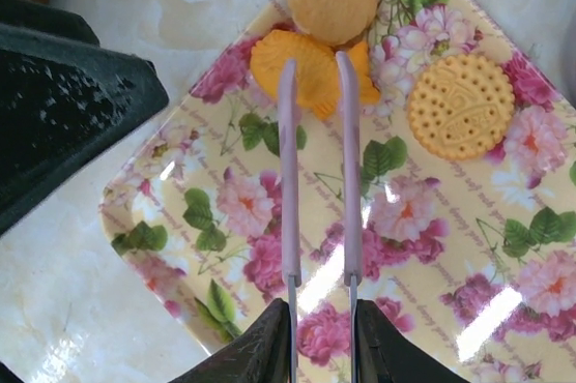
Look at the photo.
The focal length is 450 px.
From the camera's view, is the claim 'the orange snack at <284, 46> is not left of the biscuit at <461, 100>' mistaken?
Yes.
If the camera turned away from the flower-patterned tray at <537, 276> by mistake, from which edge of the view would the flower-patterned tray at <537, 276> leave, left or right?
Right.
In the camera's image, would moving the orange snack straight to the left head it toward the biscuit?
No.
